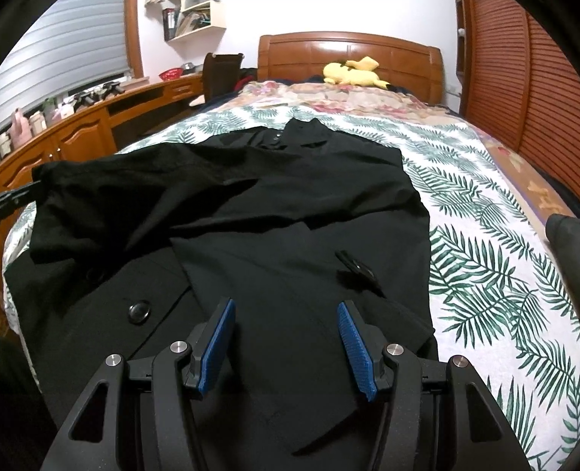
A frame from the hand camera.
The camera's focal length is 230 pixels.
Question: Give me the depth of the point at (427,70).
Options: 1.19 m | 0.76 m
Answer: 1.19 m

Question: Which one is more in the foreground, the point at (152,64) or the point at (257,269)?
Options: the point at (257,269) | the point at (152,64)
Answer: the point at (257,269)

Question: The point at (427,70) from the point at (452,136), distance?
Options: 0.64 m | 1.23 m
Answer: 1.23 m

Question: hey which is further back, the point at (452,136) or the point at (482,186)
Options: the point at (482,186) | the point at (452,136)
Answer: the point at (452,136)

